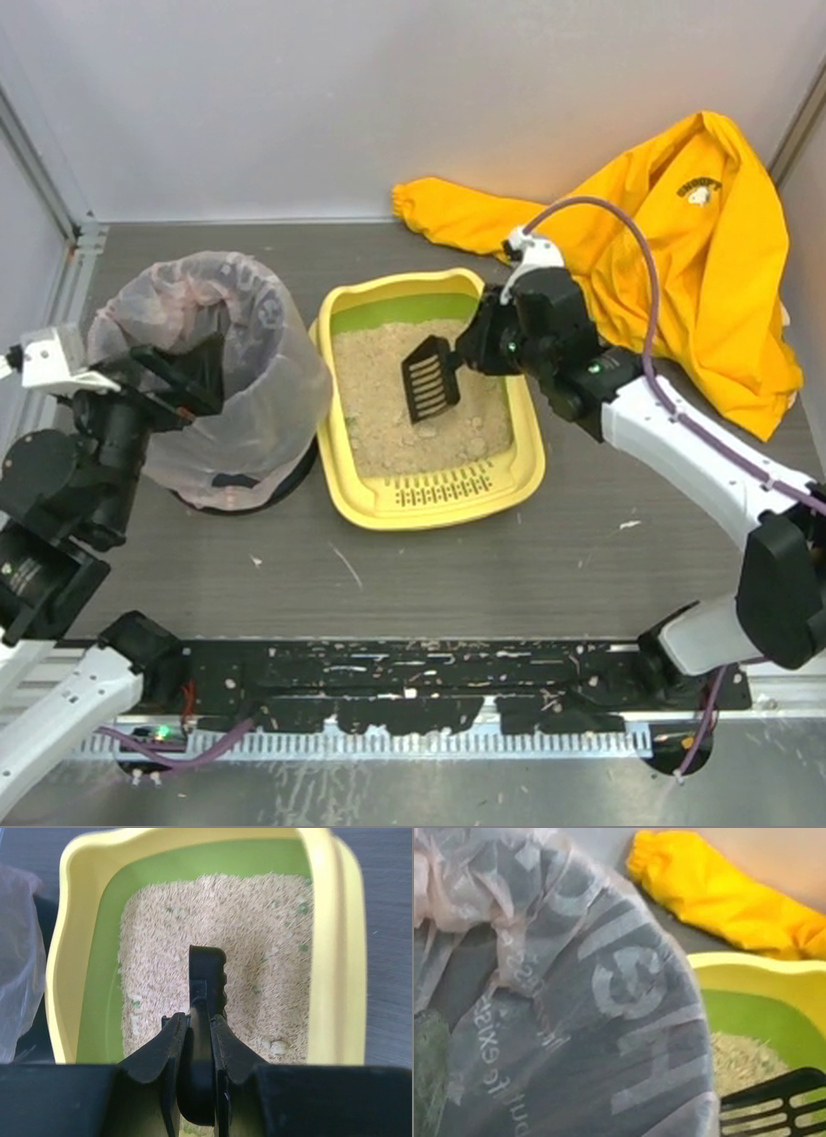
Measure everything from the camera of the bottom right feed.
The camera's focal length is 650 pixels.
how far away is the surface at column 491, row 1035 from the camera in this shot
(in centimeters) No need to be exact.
34 centimeters from the camera.
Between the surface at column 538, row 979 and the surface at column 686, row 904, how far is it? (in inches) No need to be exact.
About 17 inches apart.
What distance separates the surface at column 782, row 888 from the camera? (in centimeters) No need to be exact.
I'd estimate 84 centimeters.
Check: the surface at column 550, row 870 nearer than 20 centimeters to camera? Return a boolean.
False
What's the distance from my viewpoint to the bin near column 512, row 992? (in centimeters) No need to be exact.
Somewhere near 34 centimeters.
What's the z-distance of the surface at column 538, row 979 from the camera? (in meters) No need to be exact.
Somewhere near 0.33 meters.
